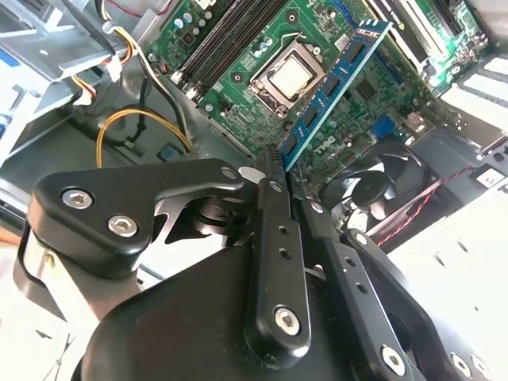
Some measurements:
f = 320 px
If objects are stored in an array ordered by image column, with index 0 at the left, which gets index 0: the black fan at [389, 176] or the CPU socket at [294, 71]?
the CPU socket
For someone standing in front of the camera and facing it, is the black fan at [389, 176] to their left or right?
left
